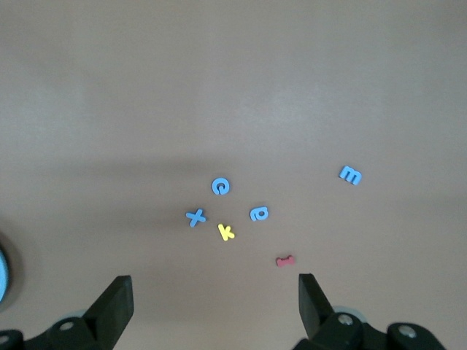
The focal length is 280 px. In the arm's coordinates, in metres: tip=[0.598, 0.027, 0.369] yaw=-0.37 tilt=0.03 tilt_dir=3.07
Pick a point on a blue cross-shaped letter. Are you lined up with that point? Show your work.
Blue cross-shaped letter: pixel (197, 216)
Going straight down, the gripper lands at: (233, 183)
Offset right in the image ≈ -0.067 m
Offset up in the image ≈ -0.060 m
Image right, in the arm's axes = (cos(yaw), sin(yaw)) = (cos(-0.37), sin(-0.37)) = (0.932, -0.362)
Image up, in the arm's axes = (-sin(yaw), cos(yaw)) = (0.362, 0.932)
Move = offset right × image right + offset up × image up = -0.067 × (0.932, -0.362) + (-0.060) × (0.362, 0.932) = (-0.084, -0.032) m
New position = tip + move = (0.598, 0.027) + (-0.084, -0.032) = (0.514, -0.005) m
Distance to move = √((-0.084)² + (-0.032)²) = 0.090 m
Lined up (within 0.02 m)? 0.090 ≥ 0.02, so no
